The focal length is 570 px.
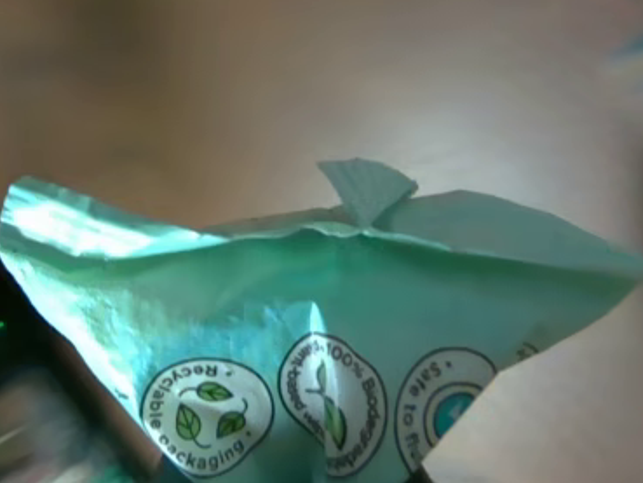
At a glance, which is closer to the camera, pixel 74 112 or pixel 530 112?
pixel 530 112

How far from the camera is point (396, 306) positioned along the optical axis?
0.071 meters

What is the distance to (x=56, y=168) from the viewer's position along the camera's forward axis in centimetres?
31.7

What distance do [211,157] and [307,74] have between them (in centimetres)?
6.4

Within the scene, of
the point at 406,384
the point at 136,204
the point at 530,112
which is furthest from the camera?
the point at 136,204

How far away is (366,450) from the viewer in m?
0.064

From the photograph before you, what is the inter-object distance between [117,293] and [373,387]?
0.034 m

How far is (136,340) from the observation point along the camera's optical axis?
0.225ft

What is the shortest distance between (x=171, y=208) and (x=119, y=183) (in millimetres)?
40

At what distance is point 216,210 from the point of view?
253 mm

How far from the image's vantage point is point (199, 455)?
6.4 cm

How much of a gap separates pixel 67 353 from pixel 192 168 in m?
0.209

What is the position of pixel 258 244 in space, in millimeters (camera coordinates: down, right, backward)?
(0, -8, -74)

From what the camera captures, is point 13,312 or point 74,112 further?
point 13,312

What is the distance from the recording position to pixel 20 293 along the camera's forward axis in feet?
1.287

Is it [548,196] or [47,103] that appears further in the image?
[47,103]

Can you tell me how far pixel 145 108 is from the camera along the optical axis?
0.852ft

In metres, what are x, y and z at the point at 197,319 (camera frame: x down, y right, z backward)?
(0.010, -0.015, -0.068)

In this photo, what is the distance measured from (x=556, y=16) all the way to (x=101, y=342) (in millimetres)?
146

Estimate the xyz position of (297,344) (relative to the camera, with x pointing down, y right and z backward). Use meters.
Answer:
(0.012, -0.003, -0.067)

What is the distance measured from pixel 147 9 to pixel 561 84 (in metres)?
0.172

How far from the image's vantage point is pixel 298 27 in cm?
20.1

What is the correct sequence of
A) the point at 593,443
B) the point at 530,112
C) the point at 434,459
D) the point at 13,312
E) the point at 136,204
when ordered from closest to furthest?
the point at 530,112
the point at 593,443
the point at 434,459
the point at 136,204
the point at 13,312
